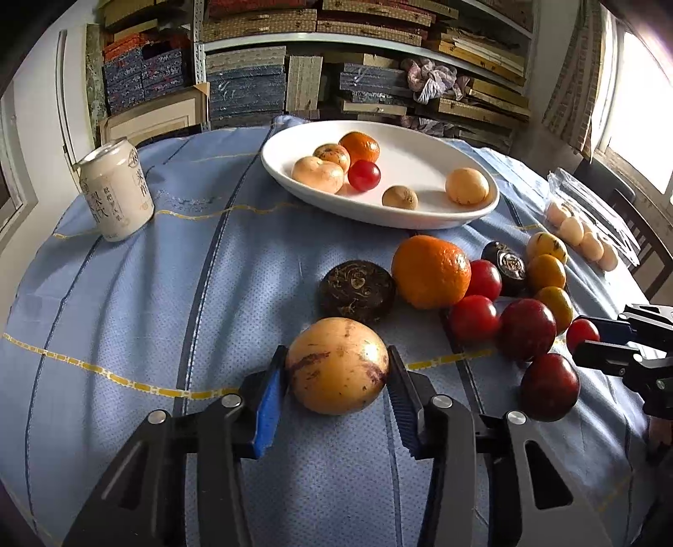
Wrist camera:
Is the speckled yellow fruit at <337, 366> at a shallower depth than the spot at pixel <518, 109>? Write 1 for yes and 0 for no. 1
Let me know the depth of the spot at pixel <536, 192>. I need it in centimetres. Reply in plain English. Relative to the camera, the spot at pixel <536, 192> sits at a depth of 35.1 cm.
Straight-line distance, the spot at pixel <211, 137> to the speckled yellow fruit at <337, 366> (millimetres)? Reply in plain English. Between the spot at pixel <211, 137> and the speckled yellow fruit at <337, 366>, the distance is 477 mm.
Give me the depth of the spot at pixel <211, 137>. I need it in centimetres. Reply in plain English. The spot at pixel <211, 137> appears at a camera distance of 37.9 cm.
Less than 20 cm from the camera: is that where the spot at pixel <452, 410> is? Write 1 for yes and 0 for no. 1
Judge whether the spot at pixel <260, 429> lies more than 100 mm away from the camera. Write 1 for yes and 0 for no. 0
